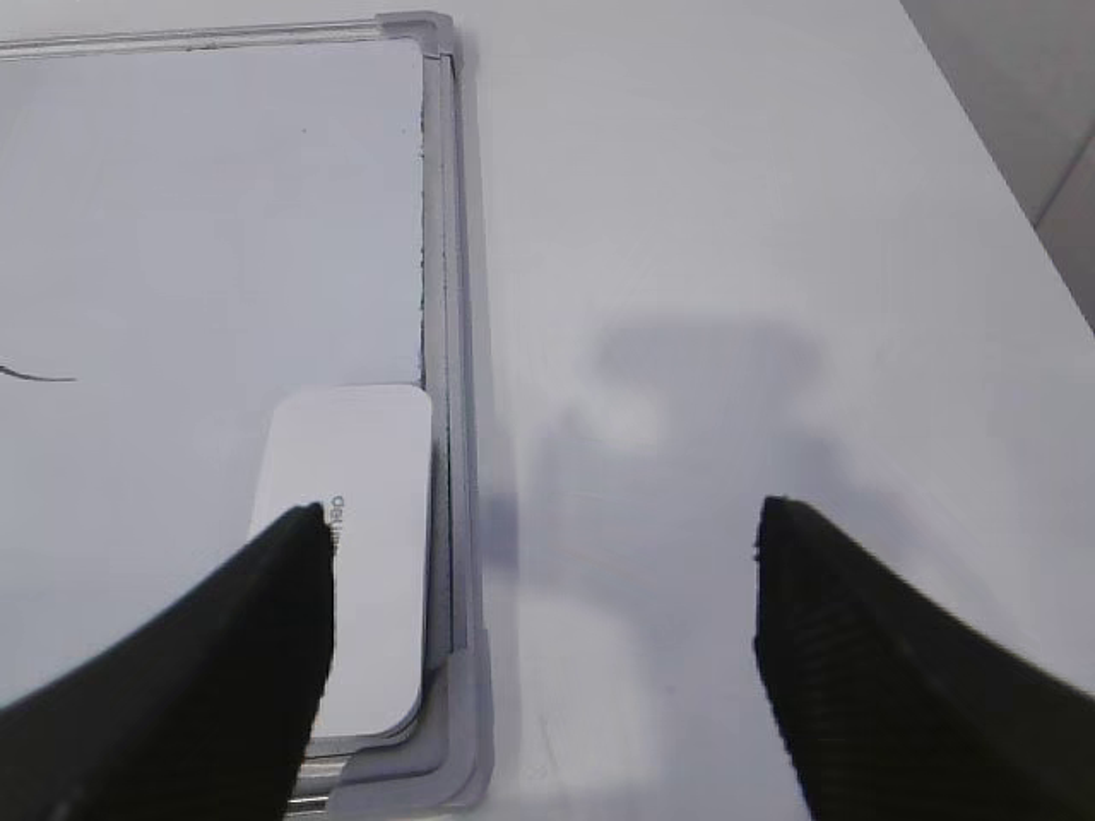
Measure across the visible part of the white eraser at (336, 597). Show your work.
True span ≈ 13.3 cm
Opposite edges: (331, 735), (346, 386)
Apparent span = √((346 - 331)² + (735 - 386)²) = 349 px
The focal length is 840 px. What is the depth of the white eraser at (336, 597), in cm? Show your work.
Distance = focal length · true span / apparent span = 840 · 13.3 / 349 = 32.0 cm
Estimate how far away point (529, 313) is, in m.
0.41
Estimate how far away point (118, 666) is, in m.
0.08
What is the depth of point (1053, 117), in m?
0.76
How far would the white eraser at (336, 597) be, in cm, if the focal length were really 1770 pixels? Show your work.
Distance = focal length · true span / apparent span = 1770 · 13.3 / 349 = 67.5 cm
